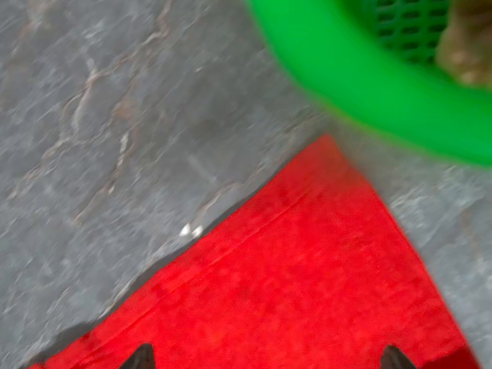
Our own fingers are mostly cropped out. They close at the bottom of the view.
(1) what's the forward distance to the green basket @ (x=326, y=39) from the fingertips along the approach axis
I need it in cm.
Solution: 1.2cm
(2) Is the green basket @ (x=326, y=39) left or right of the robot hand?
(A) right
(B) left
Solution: (A)
